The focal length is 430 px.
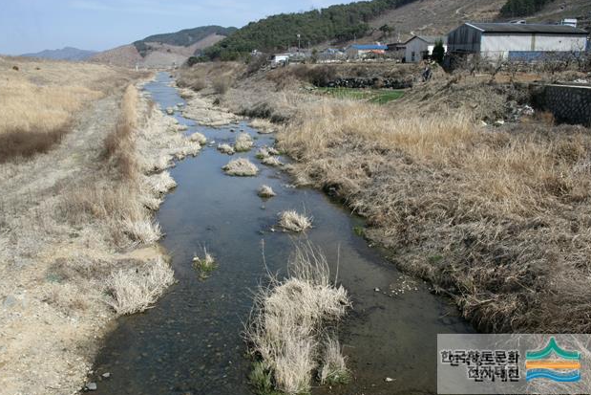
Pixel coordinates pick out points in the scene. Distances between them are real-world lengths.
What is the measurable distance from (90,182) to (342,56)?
63.2 m

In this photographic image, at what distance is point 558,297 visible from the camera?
24.0 ft

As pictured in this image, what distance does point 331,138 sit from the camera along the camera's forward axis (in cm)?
2182

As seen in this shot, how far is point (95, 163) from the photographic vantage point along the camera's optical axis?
1974 centimetres

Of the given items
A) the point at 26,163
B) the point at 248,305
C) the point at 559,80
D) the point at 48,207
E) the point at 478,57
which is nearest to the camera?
the point at 248,305

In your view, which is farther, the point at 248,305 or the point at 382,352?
the point at 248,305

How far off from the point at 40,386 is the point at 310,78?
49029mm

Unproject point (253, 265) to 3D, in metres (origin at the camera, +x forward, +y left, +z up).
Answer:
(10.84, 1.06, -1.71)

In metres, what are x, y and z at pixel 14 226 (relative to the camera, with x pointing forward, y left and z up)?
(11.91, 7.76, -0.79)

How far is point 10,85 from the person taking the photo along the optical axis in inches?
1580

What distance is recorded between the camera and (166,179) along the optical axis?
17709mm

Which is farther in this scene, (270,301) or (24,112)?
(24,112)

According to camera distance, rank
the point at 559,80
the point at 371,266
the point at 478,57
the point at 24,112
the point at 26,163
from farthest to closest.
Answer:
the point at 478,57, the point at 24,112, the point at 559,80, the point at 26,163, the point at 371,266

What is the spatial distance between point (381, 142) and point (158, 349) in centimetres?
1381

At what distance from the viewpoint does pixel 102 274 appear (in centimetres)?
978

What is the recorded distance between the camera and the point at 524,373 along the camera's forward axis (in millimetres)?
6710

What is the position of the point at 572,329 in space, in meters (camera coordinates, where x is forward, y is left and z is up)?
(6.77, -4.38, -2.08)

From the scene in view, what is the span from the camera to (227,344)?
306 inches

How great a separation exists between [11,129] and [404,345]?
25276 mm

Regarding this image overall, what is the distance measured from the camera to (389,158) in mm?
17073

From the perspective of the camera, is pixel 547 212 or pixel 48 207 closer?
pixel 547 212

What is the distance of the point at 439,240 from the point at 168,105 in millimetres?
42888

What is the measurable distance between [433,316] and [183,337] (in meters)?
4.92
